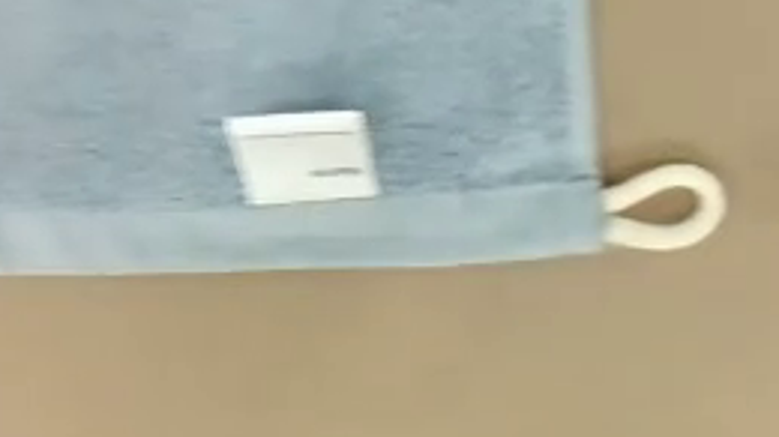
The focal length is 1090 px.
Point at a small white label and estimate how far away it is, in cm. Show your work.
Location: (301, 157)
Opposite edges: (234, 162), (371, 153)
Span in pixels = sqrt((371 - 234)^2 + (162 - 153)^2) = 137 px
Real span ≈ 3.5 cm
Depth = focal length * real span / span in pixels = 1090 * 3.5 / 137 = 27.8 cm
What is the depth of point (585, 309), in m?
0.283
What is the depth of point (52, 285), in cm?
28.3
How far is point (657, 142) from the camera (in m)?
0.267
